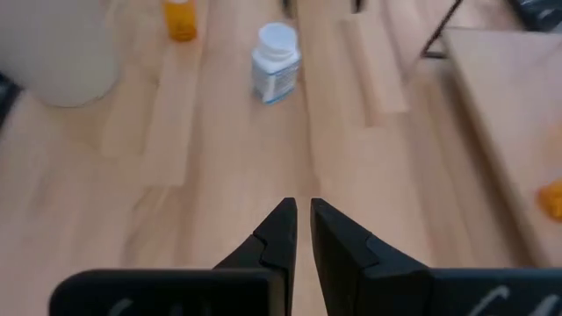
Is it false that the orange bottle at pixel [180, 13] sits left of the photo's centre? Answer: no
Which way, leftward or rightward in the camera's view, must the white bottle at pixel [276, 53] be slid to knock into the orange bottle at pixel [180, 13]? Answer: leftward
